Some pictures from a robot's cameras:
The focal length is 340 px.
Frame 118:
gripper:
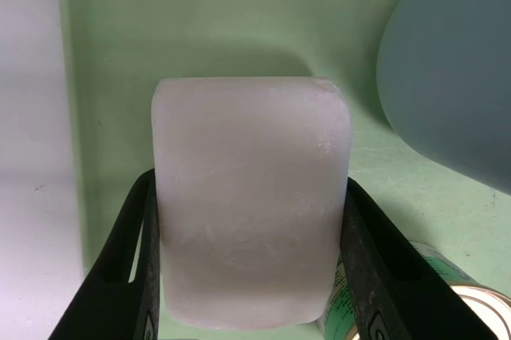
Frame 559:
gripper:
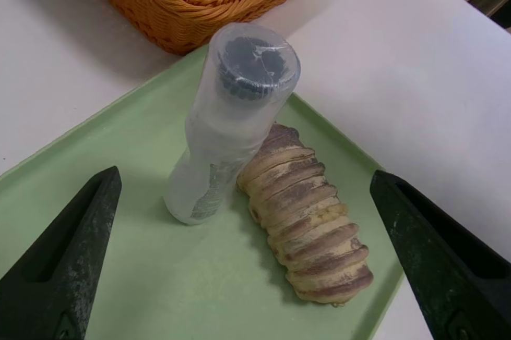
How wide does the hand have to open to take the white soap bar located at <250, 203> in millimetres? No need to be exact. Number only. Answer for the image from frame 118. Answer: 61
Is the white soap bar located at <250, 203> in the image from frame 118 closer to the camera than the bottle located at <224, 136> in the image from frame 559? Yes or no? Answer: yes
